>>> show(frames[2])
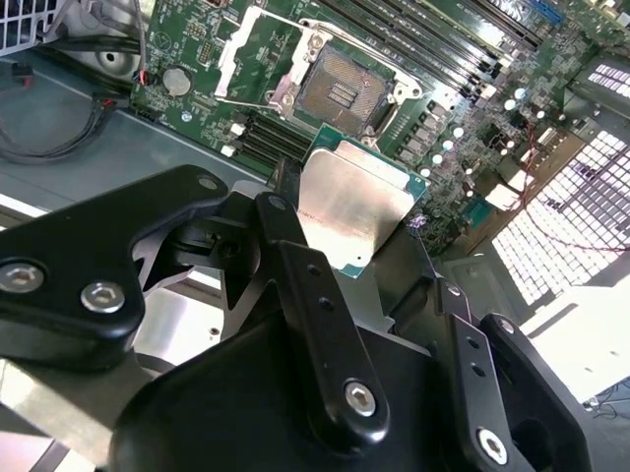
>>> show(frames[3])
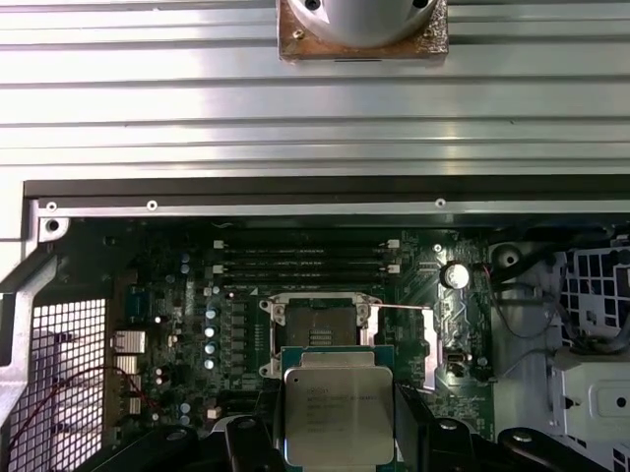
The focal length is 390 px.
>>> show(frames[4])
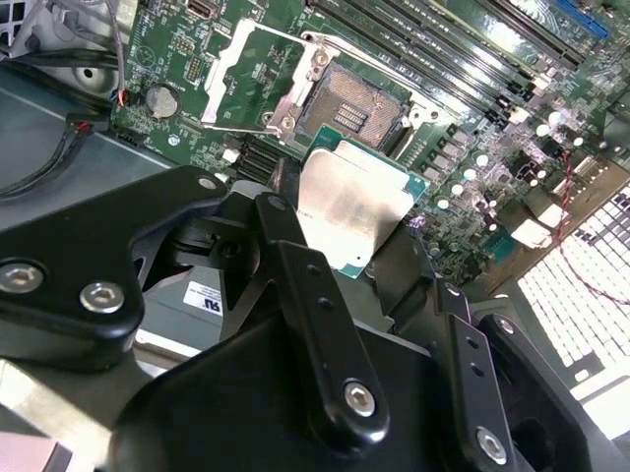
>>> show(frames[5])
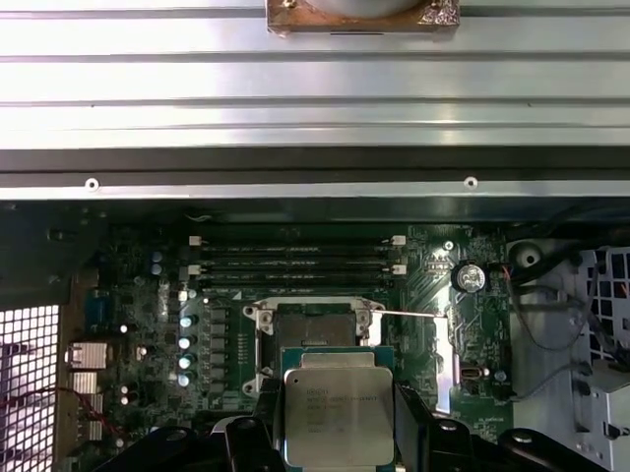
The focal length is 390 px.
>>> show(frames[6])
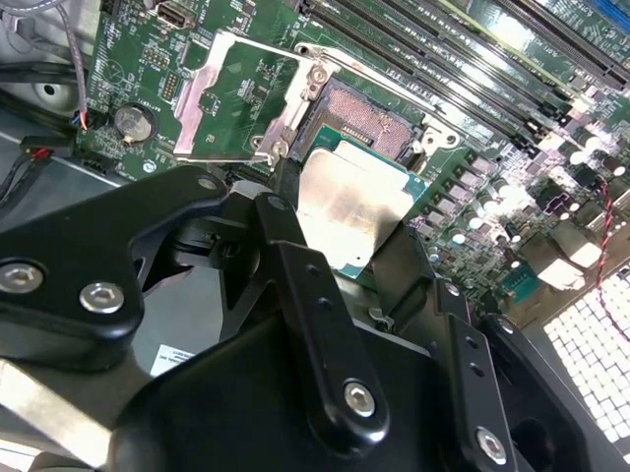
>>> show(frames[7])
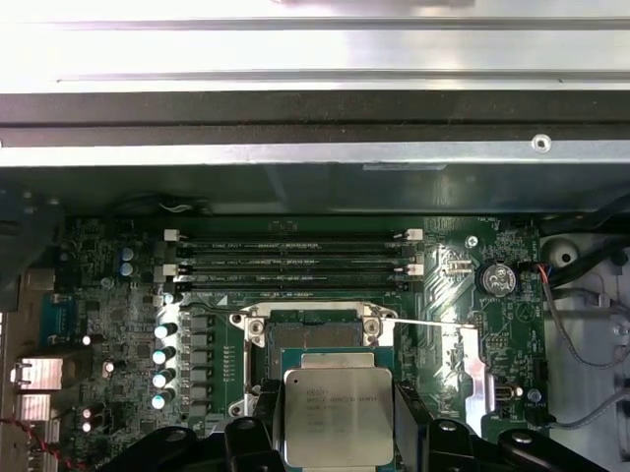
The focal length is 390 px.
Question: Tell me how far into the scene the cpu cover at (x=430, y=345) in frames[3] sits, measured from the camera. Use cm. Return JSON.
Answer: {"estimate_cm": 27.5}

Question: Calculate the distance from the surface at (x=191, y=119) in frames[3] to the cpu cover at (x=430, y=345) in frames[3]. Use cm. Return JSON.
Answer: {"estimate_cm": 28.7}

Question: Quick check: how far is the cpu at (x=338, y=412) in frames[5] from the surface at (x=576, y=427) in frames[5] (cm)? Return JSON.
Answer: {"estimate_cm": 24.9}

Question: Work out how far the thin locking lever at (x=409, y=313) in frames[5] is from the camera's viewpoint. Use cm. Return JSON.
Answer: {"estimate_cm": 28.2}

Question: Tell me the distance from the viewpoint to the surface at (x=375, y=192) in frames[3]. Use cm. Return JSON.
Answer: {"estimate_cm": 18.4}

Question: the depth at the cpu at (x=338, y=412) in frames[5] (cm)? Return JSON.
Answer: {"estimate_cm": 14.7}

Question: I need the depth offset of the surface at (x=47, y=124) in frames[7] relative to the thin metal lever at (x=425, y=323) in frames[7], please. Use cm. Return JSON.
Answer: {"estimate_cm": -14.0}

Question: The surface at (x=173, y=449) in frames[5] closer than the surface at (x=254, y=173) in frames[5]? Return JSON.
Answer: {"estimate": true}

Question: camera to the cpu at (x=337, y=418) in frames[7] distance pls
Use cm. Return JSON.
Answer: {"estimate_cm": 14.4}

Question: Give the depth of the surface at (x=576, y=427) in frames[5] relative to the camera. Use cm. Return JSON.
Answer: {"estimate_cm": 29.0}

